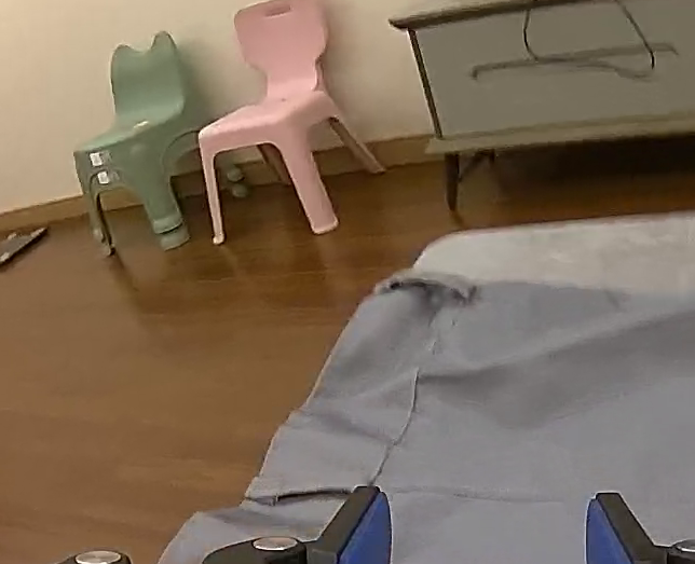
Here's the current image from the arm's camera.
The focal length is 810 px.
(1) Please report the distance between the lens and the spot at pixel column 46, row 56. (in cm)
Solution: Its depth is about 261.0 cm.
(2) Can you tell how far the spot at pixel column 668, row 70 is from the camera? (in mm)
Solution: Roughly 1407 mm.
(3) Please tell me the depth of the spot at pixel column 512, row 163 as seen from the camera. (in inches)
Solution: The depth is 78.6 in.
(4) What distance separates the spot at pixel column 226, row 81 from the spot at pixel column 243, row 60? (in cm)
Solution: It's about 9.7 cm.
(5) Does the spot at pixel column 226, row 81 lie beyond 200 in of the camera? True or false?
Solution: False.
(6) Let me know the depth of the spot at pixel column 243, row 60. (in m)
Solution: About 2.284 m.
